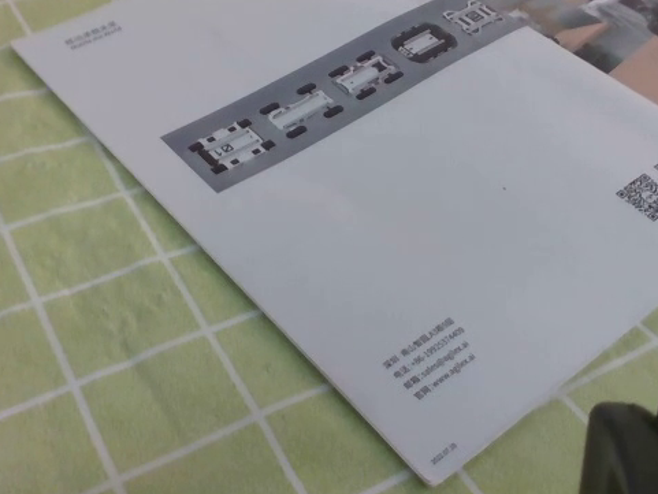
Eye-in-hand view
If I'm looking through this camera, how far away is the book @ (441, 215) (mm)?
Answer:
342
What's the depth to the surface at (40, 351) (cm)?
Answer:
29
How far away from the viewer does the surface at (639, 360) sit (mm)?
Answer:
299
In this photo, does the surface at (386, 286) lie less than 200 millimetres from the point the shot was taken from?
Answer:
No
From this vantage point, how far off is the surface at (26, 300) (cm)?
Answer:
31
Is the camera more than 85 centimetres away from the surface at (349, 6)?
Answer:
No
